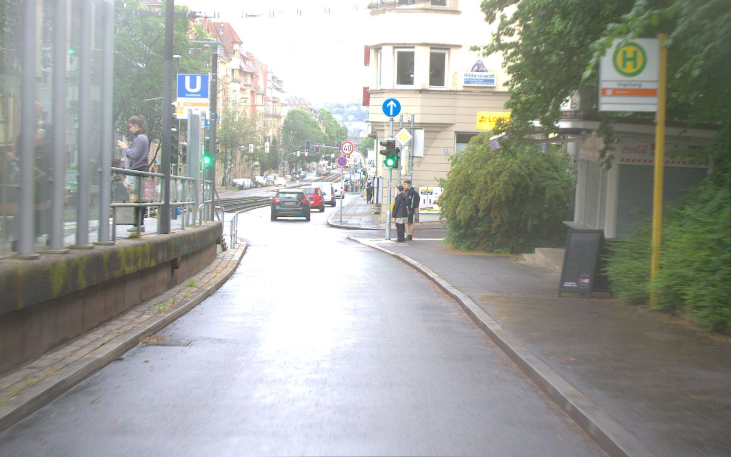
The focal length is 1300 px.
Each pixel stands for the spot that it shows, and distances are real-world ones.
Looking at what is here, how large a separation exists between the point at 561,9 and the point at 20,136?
921 cm

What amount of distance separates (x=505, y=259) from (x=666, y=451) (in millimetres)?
22463

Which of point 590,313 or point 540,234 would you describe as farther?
point 540,234

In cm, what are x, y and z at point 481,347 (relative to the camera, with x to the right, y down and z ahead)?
(123, 127, 1358)

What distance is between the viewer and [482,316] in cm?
1651

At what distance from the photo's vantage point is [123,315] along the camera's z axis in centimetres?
1506

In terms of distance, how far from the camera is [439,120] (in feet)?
168

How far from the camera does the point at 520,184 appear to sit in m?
31.8

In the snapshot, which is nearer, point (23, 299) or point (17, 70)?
point (23, 299)

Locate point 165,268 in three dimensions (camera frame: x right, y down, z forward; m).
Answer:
(-2.72, 0.61, 17.92)

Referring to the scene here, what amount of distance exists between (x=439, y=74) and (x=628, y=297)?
3360 cm

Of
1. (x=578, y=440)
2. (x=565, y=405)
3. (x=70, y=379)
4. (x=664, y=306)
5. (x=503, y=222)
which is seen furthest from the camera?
(x=503, y=222)

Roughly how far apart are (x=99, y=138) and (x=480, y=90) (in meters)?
38.6

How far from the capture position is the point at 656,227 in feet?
61.4

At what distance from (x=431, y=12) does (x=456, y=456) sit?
4428 cm

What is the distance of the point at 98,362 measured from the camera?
11.0 meters

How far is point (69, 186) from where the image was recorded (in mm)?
12610

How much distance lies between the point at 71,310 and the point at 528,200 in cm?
2120

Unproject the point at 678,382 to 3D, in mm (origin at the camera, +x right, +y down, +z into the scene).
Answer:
(2522, 1257, 10436)

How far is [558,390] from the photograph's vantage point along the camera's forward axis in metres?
10.0

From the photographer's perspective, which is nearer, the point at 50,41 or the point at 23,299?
the point at 23,299

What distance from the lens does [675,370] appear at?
36.7ft

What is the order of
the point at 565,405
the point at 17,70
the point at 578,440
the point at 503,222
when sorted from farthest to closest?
the point at 503,222 → the point at 17,70 → the point at 565,405 → the point at 578,440
